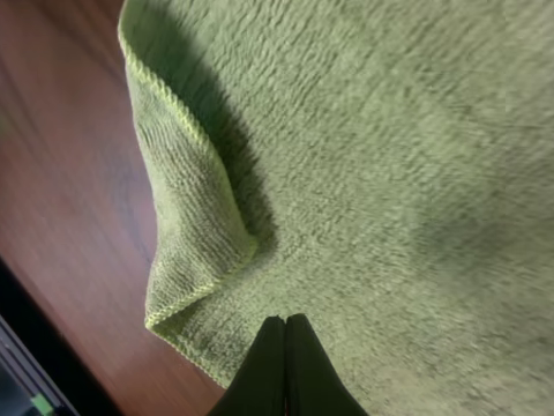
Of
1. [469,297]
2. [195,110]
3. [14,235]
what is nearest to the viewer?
[469,297]

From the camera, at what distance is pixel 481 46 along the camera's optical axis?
95 mm

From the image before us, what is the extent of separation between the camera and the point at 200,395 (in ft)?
0.71

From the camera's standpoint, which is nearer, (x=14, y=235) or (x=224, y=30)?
(x=224, y=30)

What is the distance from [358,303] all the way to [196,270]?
62 mm

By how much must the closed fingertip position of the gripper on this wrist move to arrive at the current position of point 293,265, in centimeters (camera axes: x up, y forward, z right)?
(1.2, 5.4, 0.6)

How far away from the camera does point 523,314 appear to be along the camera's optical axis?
0.12 metres

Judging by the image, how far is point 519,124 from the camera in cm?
9.8

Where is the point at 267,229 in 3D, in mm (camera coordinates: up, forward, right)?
(-8, 148, -4)

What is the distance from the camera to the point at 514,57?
93mm

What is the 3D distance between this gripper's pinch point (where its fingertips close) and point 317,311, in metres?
0.06

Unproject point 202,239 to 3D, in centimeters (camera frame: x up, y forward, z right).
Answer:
(-1.2, 13.7, -2.7)

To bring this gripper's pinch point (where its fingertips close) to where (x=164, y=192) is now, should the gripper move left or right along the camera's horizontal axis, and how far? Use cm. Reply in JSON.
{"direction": "left", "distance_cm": 4.2}

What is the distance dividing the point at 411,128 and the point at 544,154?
0.04 m

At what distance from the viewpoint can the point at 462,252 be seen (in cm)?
11.7

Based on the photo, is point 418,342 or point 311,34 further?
point 418,342

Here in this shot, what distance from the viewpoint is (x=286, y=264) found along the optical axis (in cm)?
15.0

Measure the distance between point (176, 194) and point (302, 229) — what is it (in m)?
0.05

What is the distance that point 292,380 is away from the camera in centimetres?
6.3

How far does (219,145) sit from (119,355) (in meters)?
0.17

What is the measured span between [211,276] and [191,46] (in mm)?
84

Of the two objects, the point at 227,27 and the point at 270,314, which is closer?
the point at 227,27

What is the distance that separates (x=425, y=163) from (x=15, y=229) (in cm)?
25.3

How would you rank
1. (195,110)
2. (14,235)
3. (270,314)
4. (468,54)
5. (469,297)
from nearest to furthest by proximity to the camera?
(468,54), (469,297), (195,110), (270,314), (14,235)

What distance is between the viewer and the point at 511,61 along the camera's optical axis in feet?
0.31

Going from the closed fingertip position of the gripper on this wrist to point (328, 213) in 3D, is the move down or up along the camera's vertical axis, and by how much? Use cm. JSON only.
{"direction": "up", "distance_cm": 3.3}

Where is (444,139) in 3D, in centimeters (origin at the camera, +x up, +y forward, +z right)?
(2.0, 10.7, 4.8)
